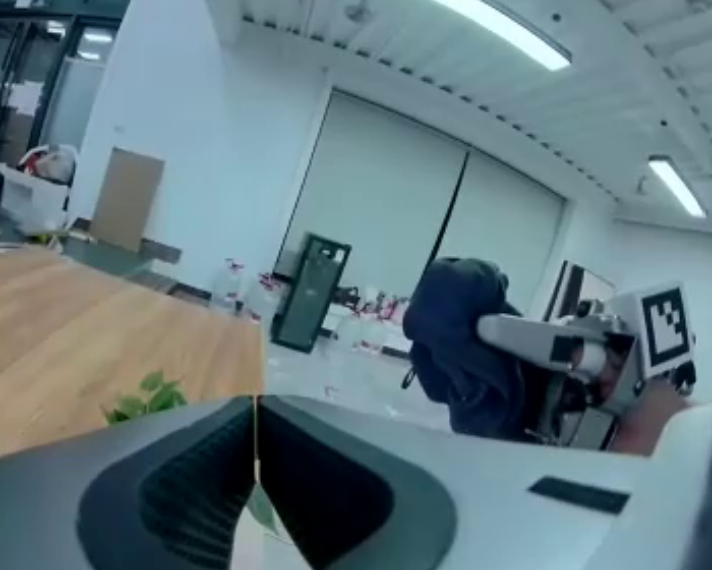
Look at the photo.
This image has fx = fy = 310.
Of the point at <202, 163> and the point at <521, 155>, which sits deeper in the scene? point at <521, 155>
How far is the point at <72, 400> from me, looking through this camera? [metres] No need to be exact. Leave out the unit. 0.4
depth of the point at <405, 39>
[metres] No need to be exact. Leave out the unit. 2.3
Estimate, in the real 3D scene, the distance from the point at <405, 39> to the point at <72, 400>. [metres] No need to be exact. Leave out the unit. 3.3
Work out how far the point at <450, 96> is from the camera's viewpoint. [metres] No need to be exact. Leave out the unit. 3.2
